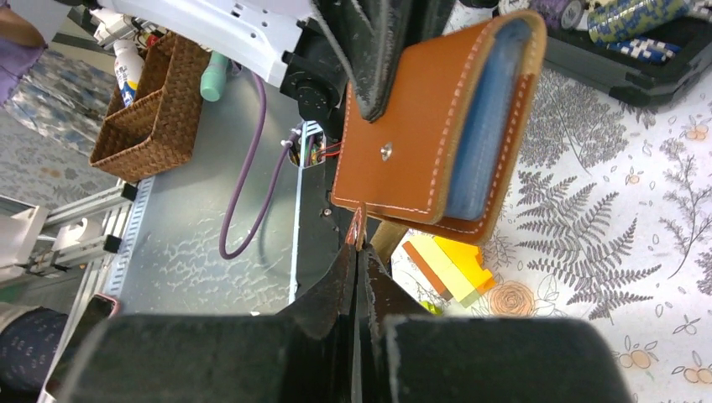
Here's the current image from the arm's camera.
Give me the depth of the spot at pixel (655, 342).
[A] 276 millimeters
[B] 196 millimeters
A

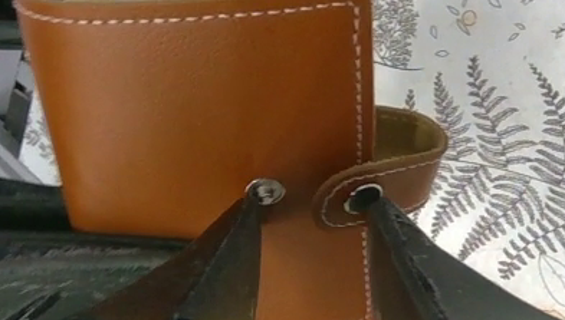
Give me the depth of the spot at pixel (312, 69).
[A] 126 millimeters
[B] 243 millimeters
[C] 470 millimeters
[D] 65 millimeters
A

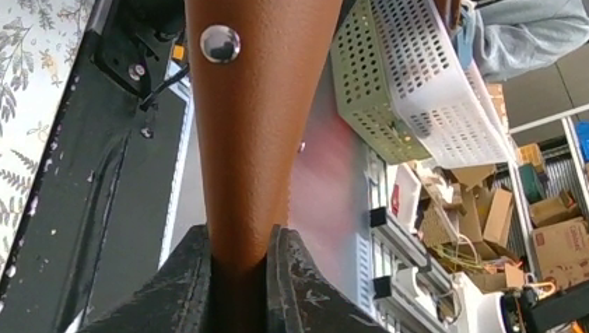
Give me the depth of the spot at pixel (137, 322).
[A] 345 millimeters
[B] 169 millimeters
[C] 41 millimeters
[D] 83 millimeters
D

